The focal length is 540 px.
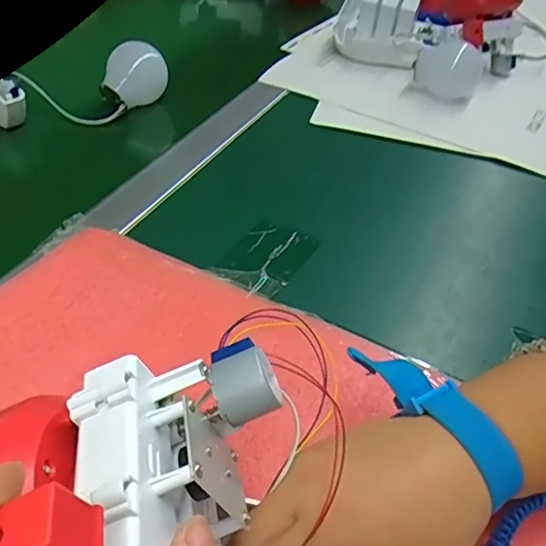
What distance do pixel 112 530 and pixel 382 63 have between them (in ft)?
2.035

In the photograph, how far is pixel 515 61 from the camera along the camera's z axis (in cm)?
67.7

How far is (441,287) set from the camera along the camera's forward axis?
40.7 cm

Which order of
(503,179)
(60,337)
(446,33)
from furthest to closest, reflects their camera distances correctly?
(446,33)
(503,179)
(60,337)

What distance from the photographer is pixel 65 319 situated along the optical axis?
0.341 m

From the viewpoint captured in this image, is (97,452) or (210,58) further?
(210,58)

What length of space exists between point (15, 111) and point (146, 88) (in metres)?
0.126

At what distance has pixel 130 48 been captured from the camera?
55.8 centimetres

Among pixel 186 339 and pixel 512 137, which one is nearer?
pixel 186 339

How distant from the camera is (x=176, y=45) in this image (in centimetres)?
86.3

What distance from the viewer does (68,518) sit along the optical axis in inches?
4.43

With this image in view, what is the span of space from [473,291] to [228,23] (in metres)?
0.665

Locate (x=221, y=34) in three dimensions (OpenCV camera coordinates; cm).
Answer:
(-8.2, -38.4, 87.1)

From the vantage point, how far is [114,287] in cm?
36.3

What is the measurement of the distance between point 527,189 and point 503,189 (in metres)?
0.027

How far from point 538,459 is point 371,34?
58.4 cm

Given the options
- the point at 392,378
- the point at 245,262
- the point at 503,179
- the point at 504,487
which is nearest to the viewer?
the point at 504,487

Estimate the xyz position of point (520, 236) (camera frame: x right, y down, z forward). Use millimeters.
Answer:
(202, -30, 443)

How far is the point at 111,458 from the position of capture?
15.8 cm

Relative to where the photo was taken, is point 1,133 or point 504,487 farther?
point 1,133

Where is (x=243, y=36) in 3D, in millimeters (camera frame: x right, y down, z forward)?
(-48, -386, 884)

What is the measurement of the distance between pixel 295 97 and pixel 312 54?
105 millimetres

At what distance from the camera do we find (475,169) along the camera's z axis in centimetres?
50.6
